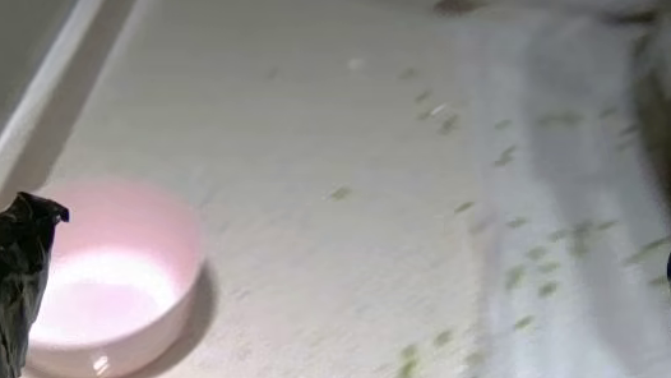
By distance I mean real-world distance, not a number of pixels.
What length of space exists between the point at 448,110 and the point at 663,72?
146 millimetres

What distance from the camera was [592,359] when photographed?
437 mm

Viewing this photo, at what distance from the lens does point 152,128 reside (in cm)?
57.1

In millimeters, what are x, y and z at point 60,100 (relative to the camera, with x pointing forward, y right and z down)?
(544, -180, -58)

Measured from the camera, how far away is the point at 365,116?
59.2 centimetres

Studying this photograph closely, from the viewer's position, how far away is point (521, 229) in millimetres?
507

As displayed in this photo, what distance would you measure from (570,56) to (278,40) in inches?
8.48

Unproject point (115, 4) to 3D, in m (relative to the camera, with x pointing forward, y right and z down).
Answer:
(0.649, -0.169, -0.139)

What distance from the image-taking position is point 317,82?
2.043ft

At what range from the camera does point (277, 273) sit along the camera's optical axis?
0.474 meters

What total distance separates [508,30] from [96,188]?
35.2 cm

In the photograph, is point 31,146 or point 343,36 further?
point 343,36

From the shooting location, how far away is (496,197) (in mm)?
530

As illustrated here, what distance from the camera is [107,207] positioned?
457 millimetres

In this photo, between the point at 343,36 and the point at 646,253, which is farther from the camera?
the point at 343,36

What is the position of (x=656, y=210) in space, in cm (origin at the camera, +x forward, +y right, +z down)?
(52.0, 19.0, 1.4)

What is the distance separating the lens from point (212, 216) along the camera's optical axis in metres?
0.508

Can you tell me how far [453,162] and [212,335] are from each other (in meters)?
0.208

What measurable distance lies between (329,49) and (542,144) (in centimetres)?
18.2

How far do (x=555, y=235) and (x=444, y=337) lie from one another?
4.11 inches
